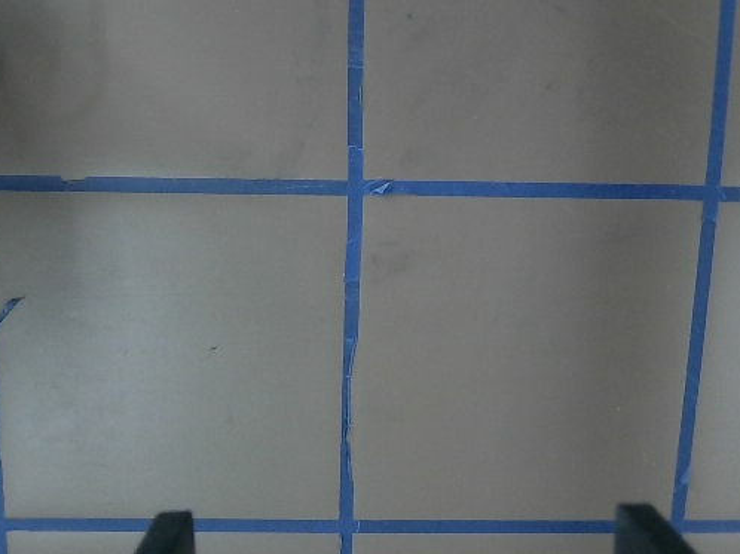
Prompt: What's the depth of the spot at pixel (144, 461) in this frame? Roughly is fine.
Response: 19 inches

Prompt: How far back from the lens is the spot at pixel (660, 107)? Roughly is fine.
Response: 18 inches

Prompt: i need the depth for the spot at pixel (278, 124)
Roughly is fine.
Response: 17 inches

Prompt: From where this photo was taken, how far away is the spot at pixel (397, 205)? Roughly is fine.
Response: 18 inches

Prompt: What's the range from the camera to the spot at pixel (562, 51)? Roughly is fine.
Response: 17 inches

